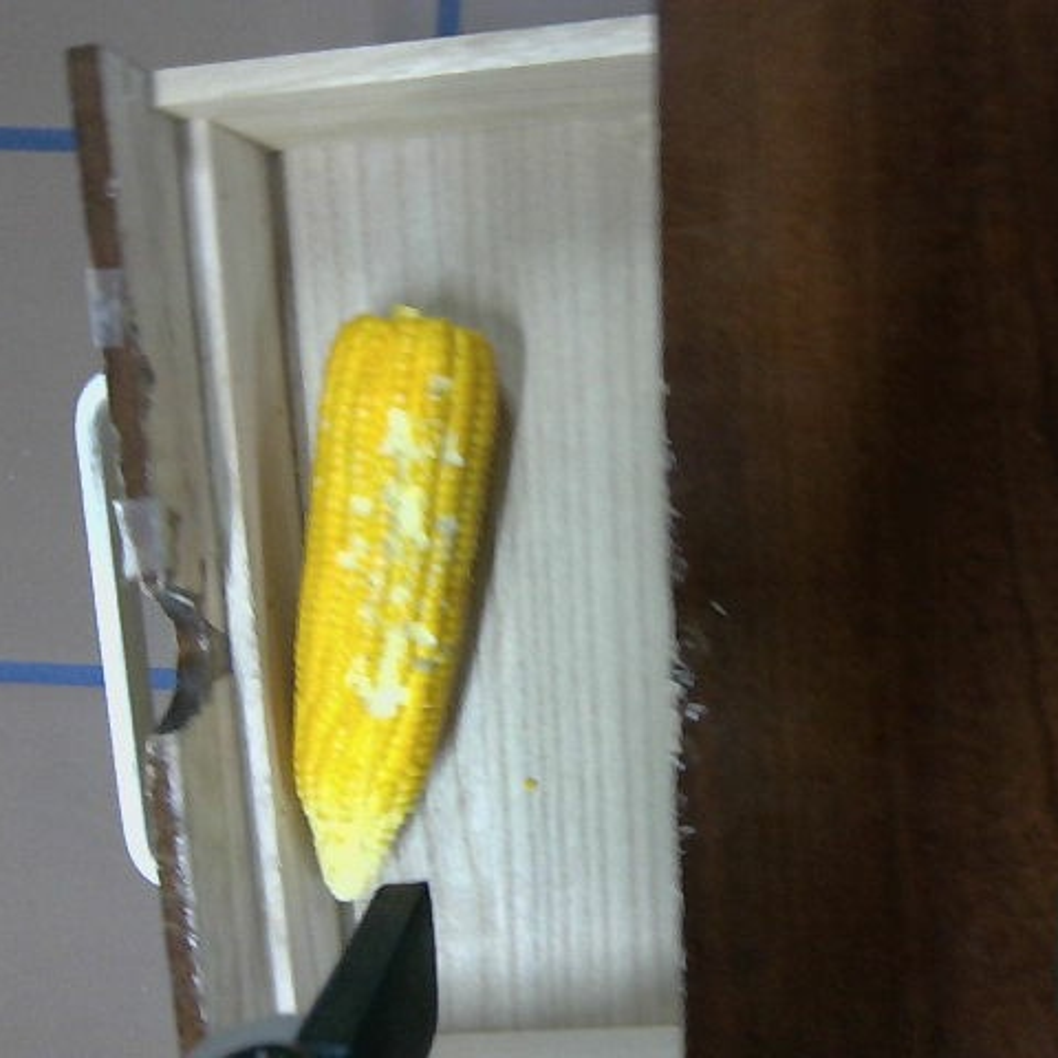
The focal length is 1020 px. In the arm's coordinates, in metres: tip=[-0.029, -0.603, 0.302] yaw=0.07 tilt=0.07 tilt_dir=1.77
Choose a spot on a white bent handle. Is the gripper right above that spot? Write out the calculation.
White bent handle: pixel (106, 563)
Where the gripper would land: (716, 755)
Gap right in the picture ≈ -0.183 m
Gap up in the picture ≈ 0.045 m
Picture right, in the arm's axes = (cos(yaw), sin(yaw)) = (cos(0.07), sin(0.07)) = (0.998, 0.070)
Picture up, in the arm's axes = (-sin(yaw), cos(yaw)) = (-0.070, 0.998)
Move = gap right × picture right + gap up × picture up = -0.183 × (0.998, 0.070) + 0.045 × (-0.070, 0.998) = (-0.186, 0.032) m
New position = tip + move = (-0.029, -0.603) + (-0.186, 0.032) = (-0.215, -0.571) m
Length of the move = √((-0.186)² + 0.032²) = 0.189 m
Lined up (within 0.02 m)? 0.189 ≥ 0.02, so no
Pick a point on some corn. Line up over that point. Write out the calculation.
Corn: pixel (411, 380)
Where the gripper would land: (716, 755)
Gap right in the picture ≈ -0.082 m
Gap up in the picture ≈ 0.097 m
Picture right, in the arm's axes = (cos(yaw), sin(yaw)) = (cos(0.07), sin(0.07)) = (0.998, 0.070)
Picture up, in the arm's axes = (-sin(yaw), cos(yaw)) = (-0.070, 0.998)
Move = gap right × picture right + gap up × picture up = -0.082 × (0.998, 0.070) + 0.097 × (-0.070, 0.998) = (-0.089, 0.091) m
New position = tip + move = (-0.029, -0.603) + (-0.089, 0.091) = (-0.118, -0.512) m
Length of the move = √((-0.089)² + 0.091²) = 0.127 m
Lined up before the move (within 0.02 m)? 0.127 ≥ 0.02, so no
